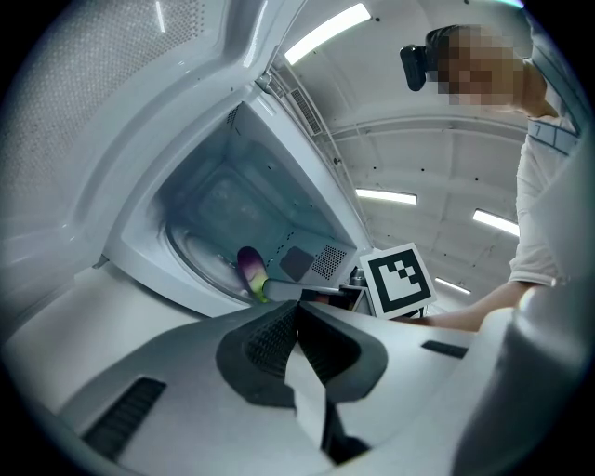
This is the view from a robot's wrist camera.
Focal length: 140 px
quick check: pixel (245,262) or pixel (421,242) closer to cam? pixel (245,262)
Under 300 millimetres from the camera, pixel (239,245)? Yes or no? no
What's the z-distance of pixel (350,140) from the camera (mm)? Leave out the unit. 2505
If I'm looking through this camera, how far away is pixel (366,201) (mm)? Leave out the unit. 3754
Camera-to-pixel (310,168) range (mm)? Leave out the unit. 159
